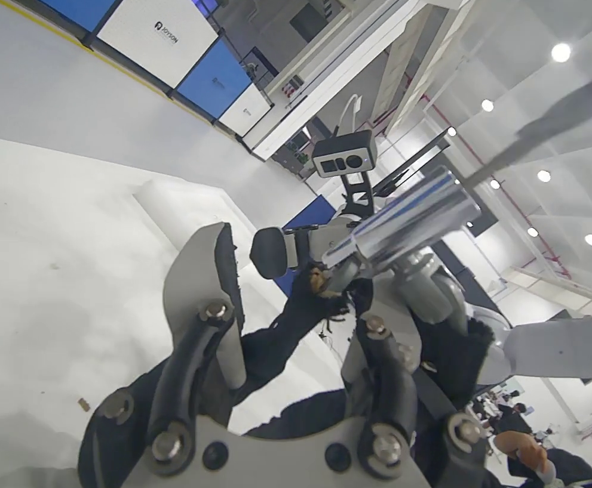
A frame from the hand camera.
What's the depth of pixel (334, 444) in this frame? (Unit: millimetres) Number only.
60
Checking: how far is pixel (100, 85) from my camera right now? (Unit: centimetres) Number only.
241.9
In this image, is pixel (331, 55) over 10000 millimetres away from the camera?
No.
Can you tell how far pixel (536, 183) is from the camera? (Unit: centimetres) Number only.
573.7
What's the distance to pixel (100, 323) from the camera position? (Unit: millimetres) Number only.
257
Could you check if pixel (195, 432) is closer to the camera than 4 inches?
Yes.
